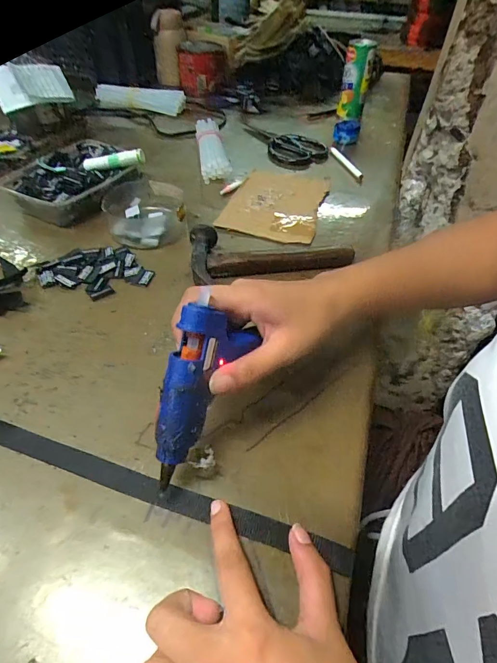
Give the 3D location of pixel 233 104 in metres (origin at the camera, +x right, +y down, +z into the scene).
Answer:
(-0.033, -0.491, 0.832)

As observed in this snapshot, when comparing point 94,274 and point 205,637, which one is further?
point 94,274

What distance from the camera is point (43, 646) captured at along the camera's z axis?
211mm

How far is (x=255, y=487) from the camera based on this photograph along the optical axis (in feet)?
0.895

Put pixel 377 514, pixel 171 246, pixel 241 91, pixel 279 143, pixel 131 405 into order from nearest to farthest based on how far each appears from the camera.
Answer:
pixel 131 405
pixel 377 514
pixel 171 246
pixel 279 143
pixel 241 91

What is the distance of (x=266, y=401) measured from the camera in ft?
1.060

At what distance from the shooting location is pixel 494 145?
17.56 inches

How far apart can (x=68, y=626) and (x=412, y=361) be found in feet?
2.161

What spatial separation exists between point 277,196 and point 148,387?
1.144ft

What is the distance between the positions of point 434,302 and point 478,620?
0.243 meters

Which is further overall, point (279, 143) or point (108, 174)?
point (279, 143)

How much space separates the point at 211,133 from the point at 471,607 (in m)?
0.678

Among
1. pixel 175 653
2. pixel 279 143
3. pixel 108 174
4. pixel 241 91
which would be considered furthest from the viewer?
pixel 241 91

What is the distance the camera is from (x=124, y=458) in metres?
0.284

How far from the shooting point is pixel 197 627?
0.195 m

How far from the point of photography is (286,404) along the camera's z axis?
32.3 cm

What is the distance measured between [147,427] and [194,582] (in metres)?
0.113

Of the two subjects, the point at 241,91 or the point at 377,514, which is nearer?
the point at 377,514

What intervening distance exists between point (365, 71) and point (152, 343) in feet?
2.320

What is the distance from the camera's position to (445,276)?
32.1cm

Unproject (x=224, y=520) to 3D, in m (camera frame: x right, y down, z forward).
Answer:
(-0.015, 0.120, 0.245)

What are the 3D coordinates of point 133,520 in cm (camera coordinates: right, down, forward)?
(-7.7, 12.7, 25.9)

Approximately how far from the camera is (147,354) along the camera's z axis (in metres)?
0.355
